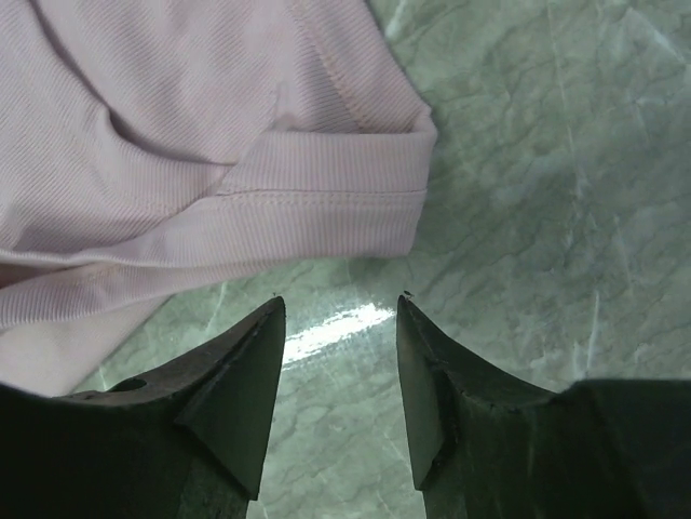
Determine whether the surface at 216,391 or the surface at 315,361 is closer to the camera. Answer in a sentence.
It's the surface at 216,391.
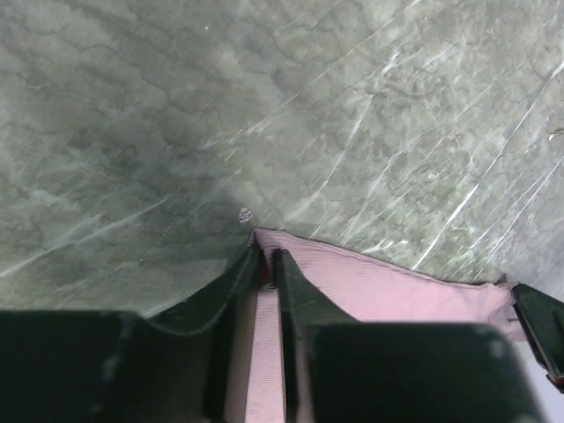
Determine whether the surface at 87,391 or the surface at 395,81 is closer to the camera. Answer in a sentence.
It's the surface at 87,391.
